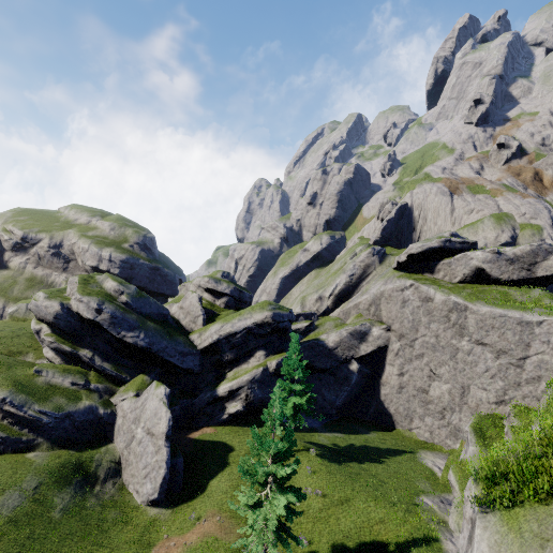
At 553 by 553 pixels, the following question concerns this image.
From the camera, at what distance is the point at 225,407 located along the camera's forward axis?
3645 cm

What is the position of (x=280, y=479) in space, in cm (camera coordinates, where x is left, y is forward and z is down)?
(-17, 1907, 1130)

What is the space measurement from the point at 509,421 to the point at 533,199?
1824 inches

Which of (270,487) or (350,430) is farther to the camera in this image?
(350,430)

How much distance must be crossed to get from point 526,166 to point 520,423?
64.6m

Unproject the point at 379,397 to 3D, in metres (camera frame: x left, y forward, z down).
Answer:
(-12.88, 43.85, 15.20)

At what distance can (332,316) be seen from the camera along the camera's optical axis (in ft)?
164

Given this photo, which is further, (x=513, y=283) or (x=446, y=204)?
(x=446, y=204)

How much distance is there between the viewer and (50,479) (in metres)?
25.1

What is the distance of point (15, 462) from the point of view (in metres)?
25.5

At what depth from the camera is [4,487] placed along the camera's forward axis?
23.3 meters

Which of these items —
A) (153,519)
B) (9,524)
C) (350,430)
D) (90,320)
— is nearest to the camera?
(9,524)

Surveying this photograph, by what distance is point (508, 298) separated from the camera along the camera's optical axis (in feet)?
123

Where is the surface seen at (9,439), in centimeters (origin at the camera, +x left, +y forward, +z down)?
(2170, 2662, 1328)

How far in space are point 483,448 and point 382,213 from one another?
49.6m

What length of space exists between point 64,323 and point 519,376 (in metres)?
43.7

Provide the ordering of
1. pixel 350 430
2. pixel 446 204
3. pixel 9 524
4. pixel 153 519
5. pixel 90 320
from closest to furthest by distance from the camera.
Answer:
pixel 9 524, pixel 153 519, pixel 90 320, pixel 350 430, pixel 446 204

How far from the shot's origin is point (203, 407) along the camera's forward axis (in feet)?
122

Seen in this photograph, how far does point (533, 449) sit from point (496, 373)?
63.6 ft

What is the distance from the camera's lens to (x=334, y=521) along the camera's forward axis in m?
24.1

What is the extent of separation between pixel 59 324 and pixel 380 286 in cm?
3859

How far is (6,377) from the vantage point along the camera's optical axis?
96.8ft

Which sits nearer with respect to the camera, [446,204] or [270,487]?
[270,487]
